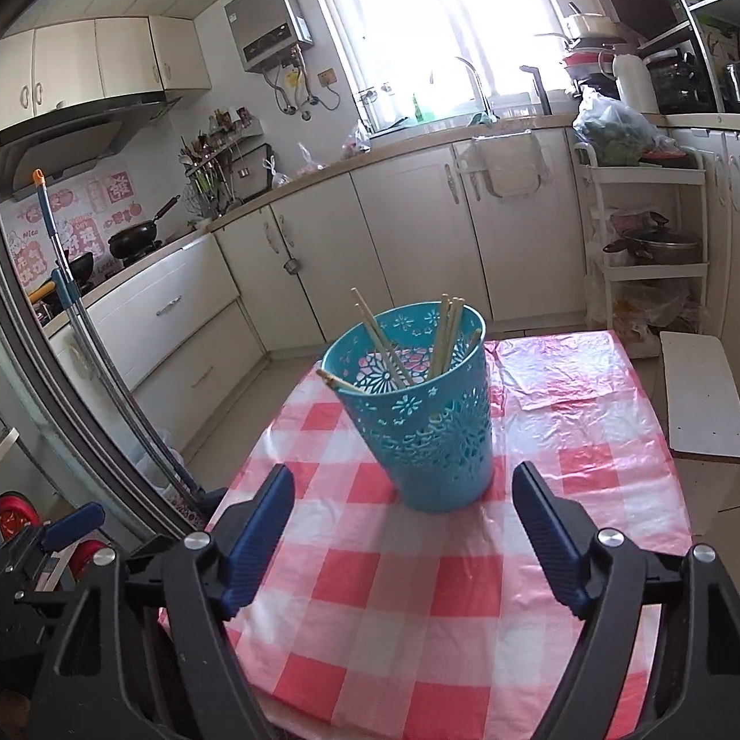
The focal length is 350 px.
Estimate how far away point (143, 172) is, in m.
1.355
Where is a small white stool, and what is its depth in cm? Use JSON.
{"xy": [697, 405], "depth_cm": 47.4}
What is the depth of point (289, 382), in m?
1.528
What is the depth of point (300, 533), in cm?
33.2
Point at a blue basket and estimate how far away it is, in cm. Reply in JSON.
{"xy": [431, 431], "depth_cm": 24.2}
